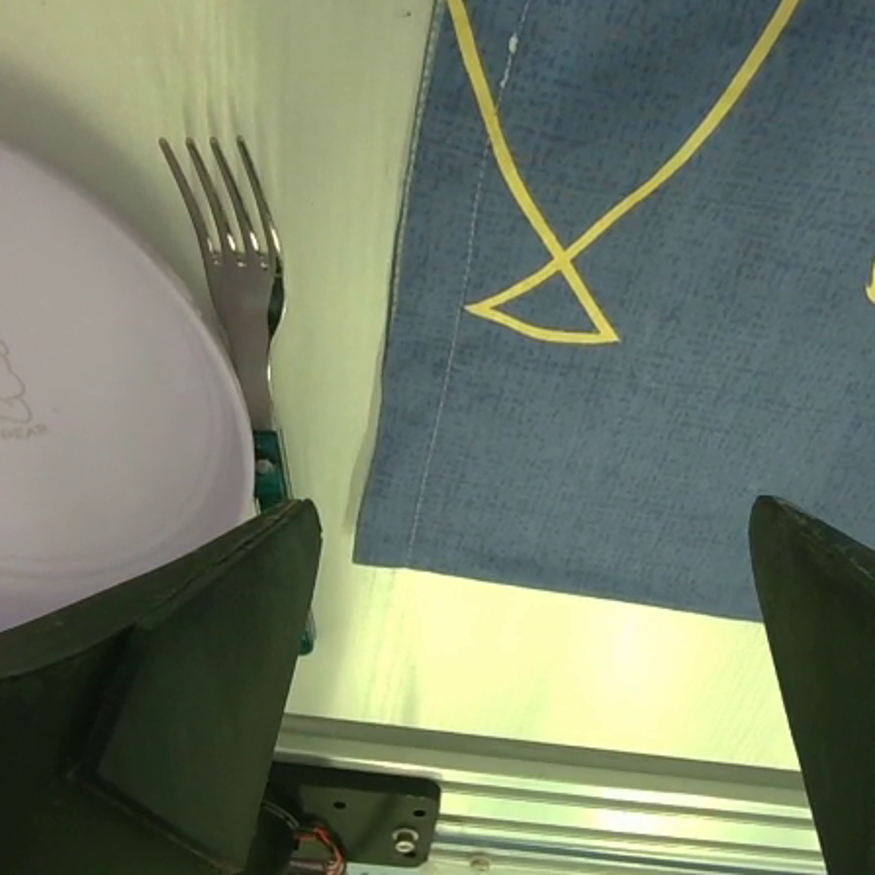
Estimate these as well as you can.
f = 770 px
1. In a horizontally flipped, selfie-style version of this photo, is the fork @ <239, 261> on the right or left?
right
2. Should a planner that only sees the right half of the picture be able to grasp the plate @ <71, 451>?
no
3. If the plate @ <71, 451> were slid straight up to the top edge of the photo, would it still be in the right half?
no
